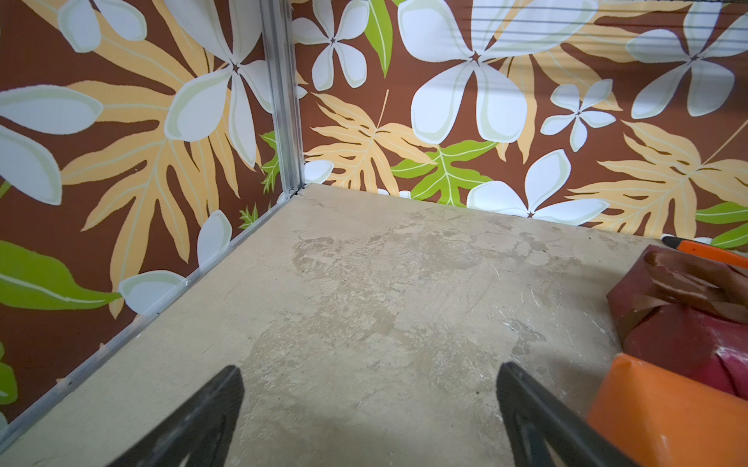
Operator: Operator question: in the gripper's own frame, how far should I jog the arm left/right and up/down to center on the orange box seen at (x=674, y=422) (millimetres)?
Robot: Shift 144 mm right and 44 mm down.
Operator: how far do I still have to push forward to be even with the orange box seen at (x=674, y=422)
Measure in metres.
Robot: 0.01 m forward.
